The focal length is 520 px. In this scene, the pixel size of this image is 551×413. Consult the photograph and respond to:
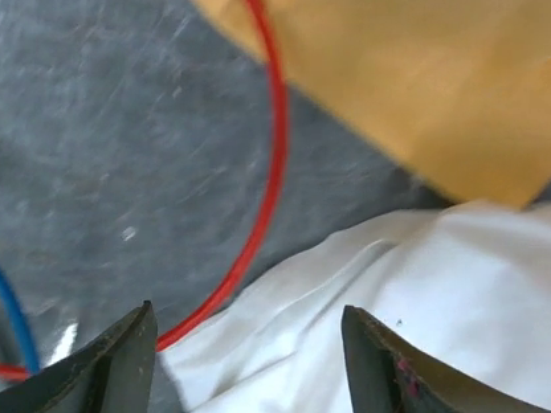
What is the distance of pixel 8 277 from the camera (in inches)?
9.34

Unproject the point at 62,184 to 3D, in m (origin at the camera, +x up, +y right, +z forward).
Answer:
(0.009, -0.092, 0.222)

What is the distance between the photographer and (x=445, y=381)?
0.09 m

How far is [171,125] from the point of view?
0.22m

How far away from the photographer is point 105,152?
219mm

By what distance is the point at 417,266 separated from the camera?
0.692ft

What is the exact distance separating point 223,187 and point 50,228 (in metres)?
0.08

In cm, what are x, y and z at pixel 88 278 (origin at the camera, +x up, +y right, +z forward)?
(-3.5, -9.0, 24.4)

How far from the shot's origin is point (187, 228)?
0.24m

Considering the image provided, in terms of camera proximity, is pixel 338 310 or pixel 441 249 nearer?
pixel 441 249

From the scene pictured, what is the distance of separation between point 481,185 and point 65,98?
0.18m

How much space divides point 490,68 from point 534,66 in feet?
0.06

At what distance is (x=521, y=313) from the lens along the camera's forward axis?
8.26 inches

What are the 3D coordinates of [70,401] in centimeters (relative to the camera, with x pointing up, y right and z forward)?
(-3.1, -3.3, 7.9)

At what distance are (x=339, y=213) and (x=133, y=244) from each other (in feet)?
0.32

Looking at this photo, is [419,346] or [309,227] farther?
[309,227]

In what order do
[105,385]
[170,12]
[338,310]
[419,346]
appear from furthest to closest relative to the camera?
[338,310] > [419,346] > [170,12] > [105,385]

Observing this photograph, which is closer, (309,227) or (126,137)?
(126,137)

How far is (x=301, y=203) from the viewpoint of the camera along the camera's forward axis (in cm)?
24.3

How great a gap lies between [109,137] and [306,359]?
14.3cm

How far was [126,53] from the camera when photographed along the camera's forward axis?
204mm

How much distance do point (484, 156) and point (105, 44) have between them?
16.8 cm

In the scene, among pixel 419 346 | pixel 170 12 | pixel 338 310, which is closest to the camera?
pixel 170 12
